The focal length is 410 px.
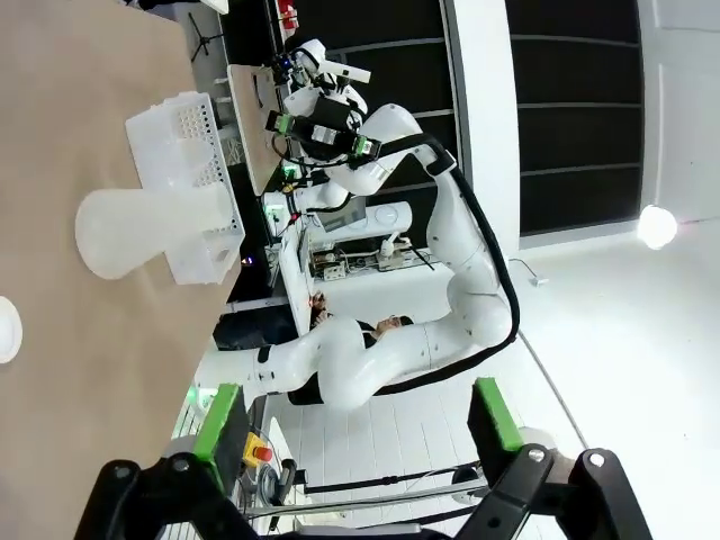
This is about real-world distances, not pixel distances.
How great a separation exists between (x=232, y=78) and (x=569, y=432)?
3.158 m

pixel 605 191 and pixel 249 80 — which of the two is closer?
pixel 249 80

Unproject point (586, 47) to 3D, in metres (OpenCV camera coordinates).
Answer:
(2.884, -2.901, 3.992)

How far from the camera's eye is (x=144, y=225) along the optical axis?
0.370 metres

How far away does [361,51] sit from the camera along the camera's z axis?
159.80 inches

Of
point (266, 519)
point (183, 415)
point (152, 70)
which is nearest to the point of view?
point (152, 70)

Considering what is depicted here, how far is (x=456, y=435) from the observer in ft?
9.357

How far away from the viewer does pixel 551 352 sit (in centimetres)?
345.0

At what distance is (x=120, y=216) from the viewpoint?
0.365m

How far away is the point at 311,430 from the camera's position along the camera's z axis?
10.264 ft

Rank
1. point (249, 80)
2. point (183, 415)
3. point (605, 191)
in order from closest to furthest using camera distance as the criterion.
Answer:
point (183, 415) → point (249, 80) → point (605, 191)

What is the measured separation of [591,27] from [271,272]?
4860 mm

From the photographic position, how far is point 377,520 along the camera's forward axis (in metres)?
2.244

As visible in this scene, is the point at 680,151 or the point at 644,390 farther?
the point at 680,151

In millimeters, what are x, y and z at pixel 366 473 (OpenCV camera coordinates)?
(56, 1398, 2688)

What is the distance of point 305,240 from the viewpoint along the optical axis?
2.747m

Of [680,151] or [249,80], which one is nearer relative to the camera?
[249,80]

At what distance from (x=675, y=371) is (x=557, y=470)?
393.5 cm

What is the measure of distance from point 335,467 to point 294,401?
61.0 centimetres

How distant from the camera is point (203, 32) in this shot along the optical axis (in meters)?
3.217

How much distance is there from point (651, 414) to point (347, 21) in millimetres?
4809

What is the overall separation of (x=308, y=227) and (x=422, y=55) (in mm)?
2673

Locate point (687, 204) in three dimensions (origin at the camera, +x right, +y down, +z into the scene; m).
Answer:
(4.234, -0.941, 3.947)
